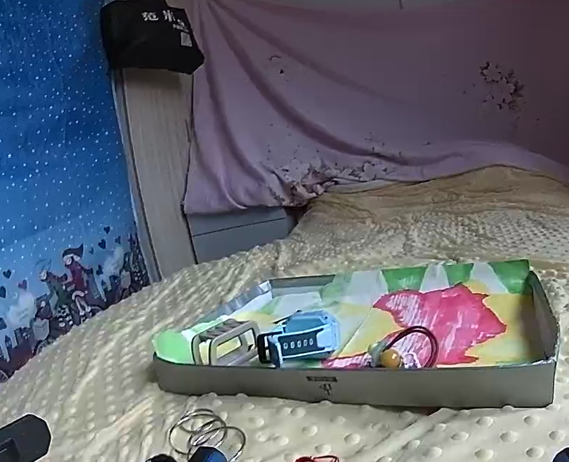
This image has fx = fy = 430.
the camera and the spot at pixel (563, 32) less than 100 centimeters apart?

No

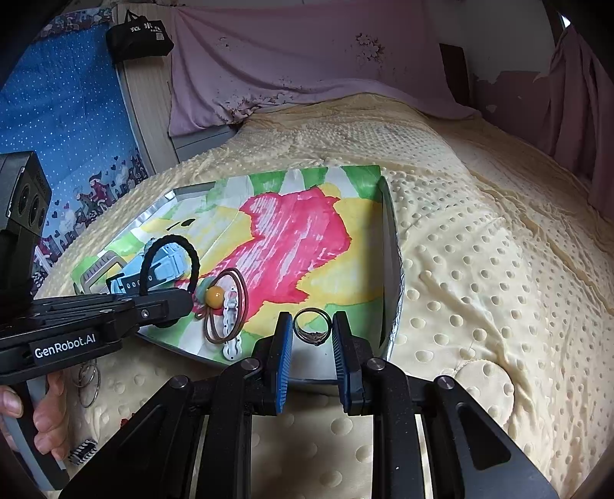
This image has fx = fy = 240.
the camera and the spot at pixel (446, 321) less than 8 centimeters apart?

No

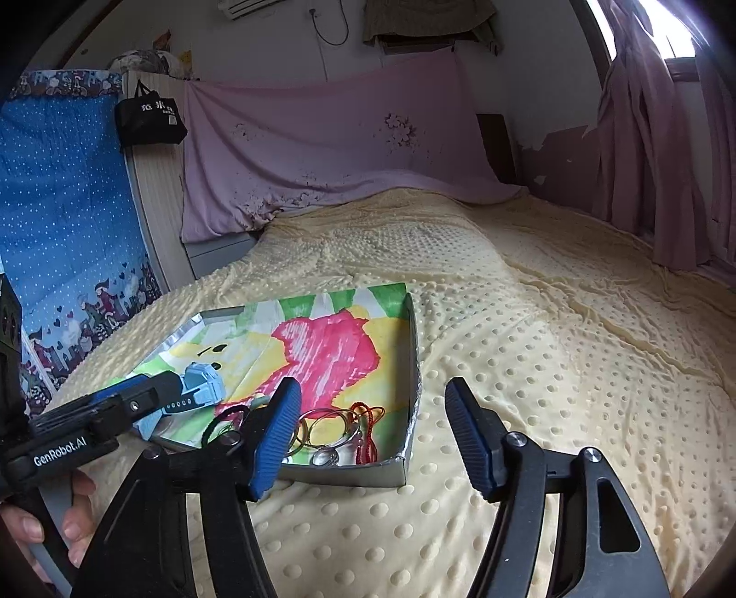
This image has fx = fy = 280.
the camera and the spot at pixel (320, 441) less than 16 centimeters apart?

No

